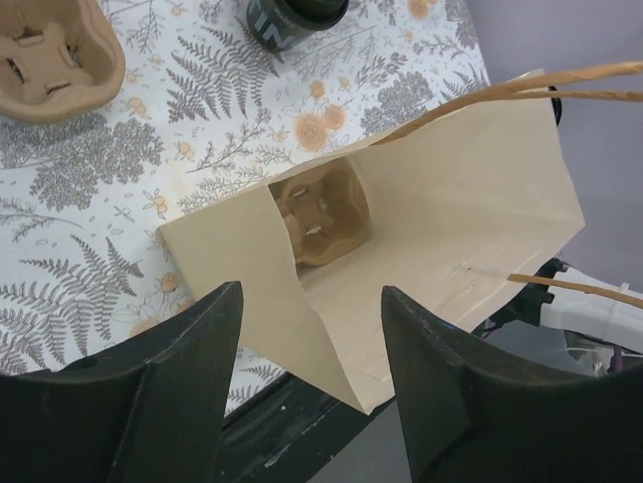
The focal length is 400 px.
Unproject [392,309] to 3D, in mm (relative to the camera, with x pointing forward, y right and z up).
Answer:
(125, 25, -20)

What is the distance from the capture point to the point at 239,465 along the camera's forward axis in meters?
0.425

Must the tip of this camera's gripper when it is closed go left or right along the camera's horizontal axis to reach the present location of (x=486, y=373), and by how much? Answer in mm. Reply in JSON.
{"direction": "right", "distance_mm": 31}

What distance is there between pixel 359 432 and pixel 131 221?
1.234 ft

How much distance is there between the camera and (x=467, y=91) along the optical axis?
2.056ft

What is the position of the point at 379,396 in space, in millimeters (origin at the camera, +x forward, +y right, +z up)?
(182, 30, -70)

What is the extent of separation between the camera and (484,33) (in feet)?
2.153

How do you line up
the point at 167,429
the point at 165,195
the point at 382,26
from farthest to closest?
the point at 382,26 > the point at 165,195 > the point at 167,429

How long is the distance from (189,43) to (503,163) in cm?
32.8

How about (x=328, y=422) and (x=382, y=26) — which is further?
(x=382, y=26)

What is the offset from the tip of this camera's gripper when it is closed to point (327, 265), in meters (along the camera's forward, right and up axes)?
(0.290, 0.016, -0.004)

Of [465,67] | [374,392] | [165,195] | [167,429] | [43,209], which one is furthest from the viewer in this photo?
[465,67]

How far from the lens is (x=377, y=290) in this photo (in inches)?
12.20

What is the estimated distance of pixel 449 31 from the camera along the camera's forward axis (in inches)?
23.90

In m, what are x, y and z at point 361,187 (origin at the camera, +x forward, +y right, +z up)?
(0.436, 0.052, 0.063)

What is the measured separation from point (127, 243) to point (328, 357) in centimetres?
26.4

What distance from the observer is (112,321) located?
14.36 inches

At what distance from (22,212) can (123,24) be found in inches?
7.83

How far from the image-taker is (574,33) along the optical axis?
0.576 m

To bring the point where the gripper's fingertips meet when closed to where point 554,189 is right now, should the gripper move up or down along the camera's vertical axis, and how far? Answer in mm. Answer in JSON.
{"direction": "up", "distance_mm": 57}

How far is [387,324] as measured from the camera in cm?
13.5

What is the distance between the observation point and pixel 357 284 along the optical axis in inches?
13.49

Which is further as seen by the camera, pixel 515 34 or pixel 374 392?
pixel 515 34

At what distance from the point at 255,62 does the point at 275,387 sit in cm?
36.9

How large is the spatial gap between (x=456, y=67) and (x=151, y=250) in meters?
0.529

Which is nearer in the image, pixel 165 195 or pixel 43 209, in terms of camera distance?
pixel 43 209

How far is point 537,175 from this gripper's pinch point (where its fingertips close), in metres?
0.215
